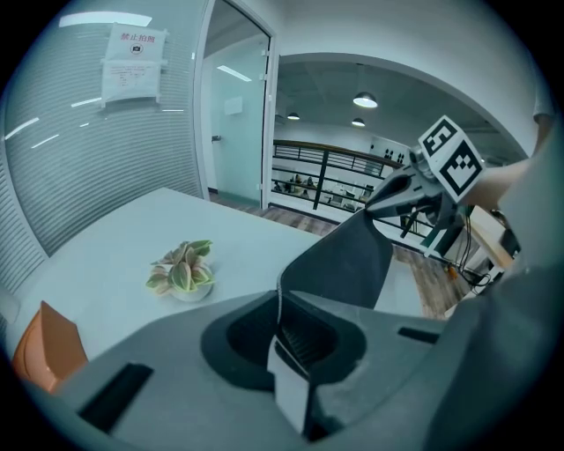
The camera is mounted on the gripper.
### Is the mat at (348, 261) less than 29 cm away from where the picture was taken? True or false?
True.

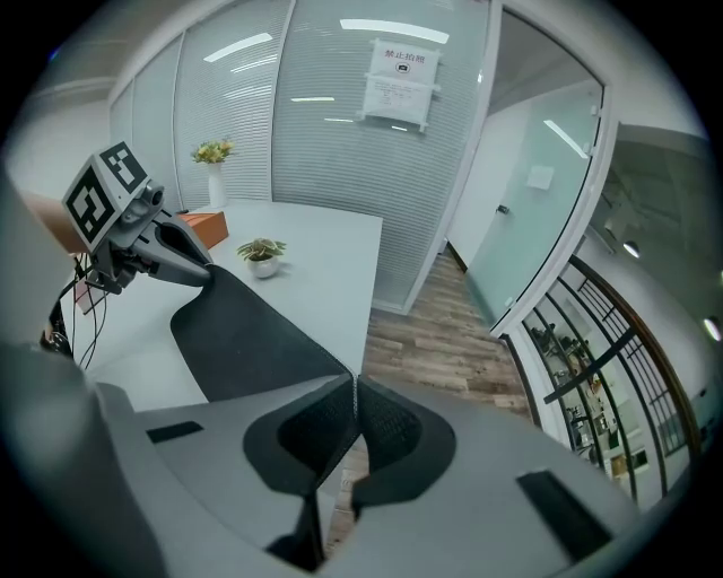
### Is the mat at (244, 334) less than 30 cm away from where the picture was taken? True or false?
True.

